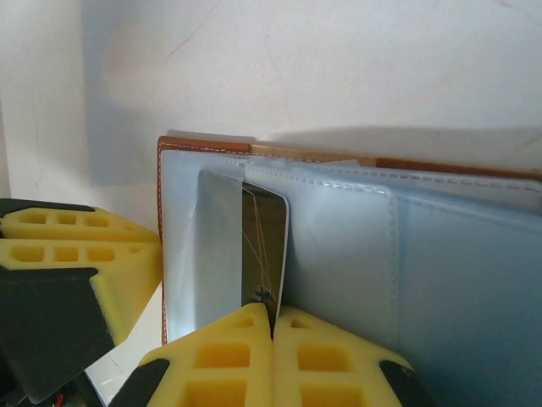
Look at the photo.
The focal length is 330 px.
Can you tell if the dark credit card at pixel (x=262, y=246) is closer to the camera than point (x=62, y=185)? Yes.
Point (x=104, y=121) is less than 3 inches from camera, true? No.
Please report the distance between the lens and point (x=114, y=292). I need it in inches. 4.9
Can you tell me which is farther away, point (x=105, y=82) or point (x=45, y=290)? point (x=105, y=82)
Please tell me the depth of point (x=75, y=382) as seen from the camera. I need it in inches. 11.1
